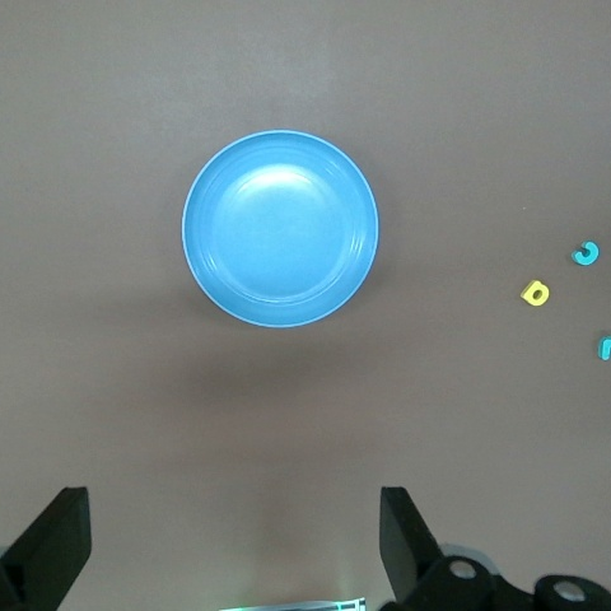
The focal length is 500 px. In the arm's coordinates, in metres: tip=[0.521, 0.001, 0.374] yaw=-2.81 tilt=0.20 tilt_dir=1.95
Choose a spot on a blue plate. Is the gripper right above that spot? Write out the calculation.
Blue plate: pixel (280, 231)
Where the gripper would land: (253, 269)
Offset right in the picture: about 0.029 m
Offset up in the picture: about 0.040 m
Picture right, in the arm's axes = (cos(yaw), sin(yaw)) = (cos(-2.81), sin(-2.81)) = (-0.946, -0.326)
Picture up, in the arm's axes = (-sin(yaw), cos(yaw)) = (0.326, -0.946)
Move = offset right * picture right + offset up * picture up = 0.029 * (-0.946, -0.326) + 0.040 * (0.326, -0.946) = (-0.014, -0.047) m
Goal = tip + move = (0.521, 0.001) + (-0.014, -0.047) = (0.507, -0.046) m
Distance to move = sqrt((-0.014)^2 + (-0.047)^2) = 0.049 m
Lined up (within 0.02 m)? 0.049 >= 0.02, so no
